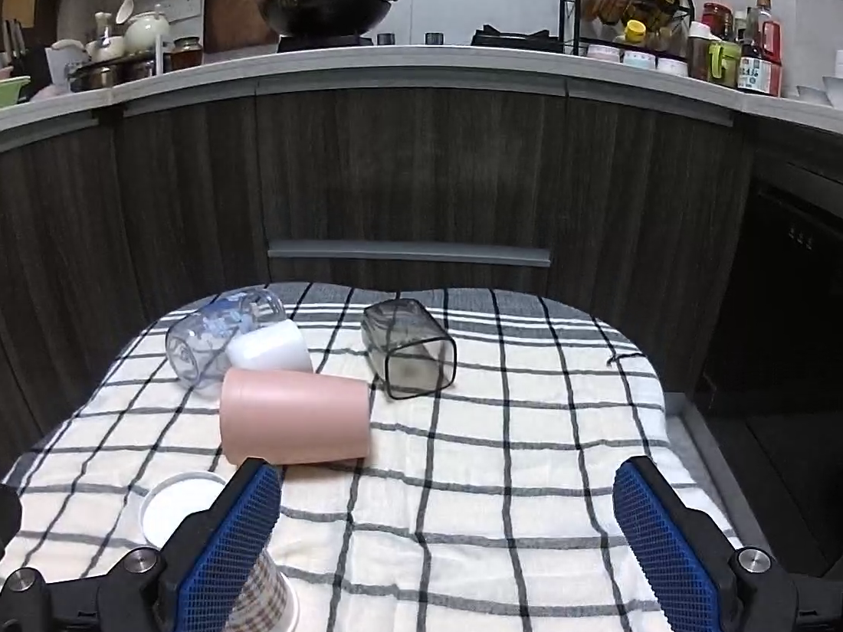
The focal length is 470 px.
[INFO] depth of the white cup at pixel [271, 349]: 37 centimetres.
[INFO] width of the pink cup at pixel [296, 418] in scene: 7 centimetres.
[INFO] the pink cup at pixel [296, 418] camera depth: 31 centimetres.
